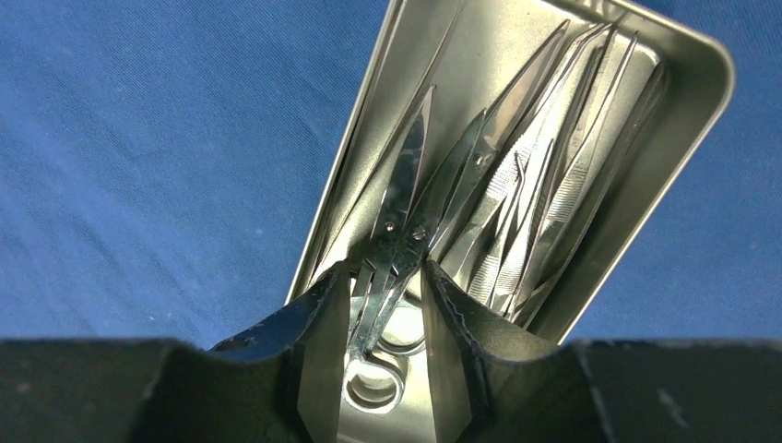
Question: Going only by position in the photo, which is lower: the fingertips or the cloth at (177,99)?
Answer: the fingertips

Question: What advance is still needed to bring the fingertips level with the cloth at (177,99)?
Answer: about 3.5 cm

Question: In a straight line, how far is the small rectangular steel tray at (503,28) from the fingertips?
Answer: about 8.8 cm

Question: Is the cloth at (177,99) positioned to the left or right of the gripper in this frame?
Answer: left

